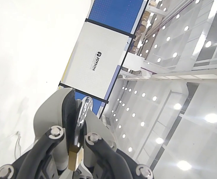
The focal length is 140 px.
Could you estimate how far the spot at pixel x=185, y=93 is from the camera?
9.63 m.
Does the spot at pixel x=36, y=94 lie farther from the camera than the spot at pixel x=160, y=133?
No.
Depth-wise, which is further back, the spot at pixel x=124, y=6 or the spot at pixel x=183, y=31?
The spot at pixel x=183, y=31.
